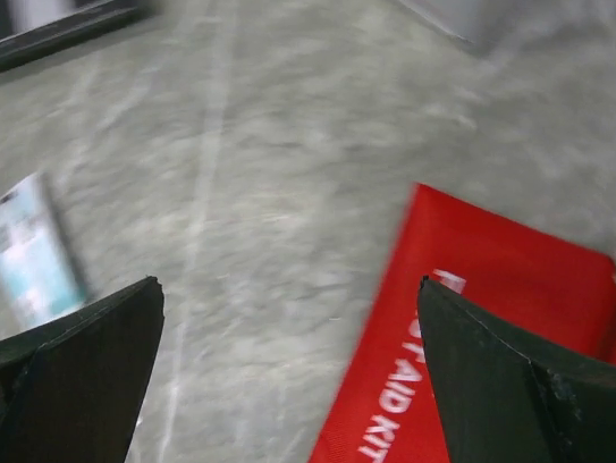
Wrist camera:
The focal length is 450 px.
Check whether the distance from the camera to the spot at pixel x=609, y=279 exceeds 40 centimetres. nope
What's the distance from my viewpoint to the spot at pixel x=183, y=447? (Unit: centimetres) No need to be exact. Roughly 30 centimetres from the viewpoint.
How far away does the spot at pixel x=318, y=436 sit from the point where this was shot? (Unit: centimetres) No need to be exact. The spot at pixel x=318, y=436 sits about 27 centimetres away.
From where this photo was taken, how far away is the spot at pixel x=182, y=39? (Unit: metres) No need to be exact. Roughly 0.29 metres.
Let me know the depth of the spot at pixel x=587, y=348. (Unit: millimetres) Around 231 millimetres.
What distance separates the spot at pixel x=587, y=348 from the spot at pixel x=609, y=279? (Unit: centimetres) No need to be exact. roughly 4 centimetres
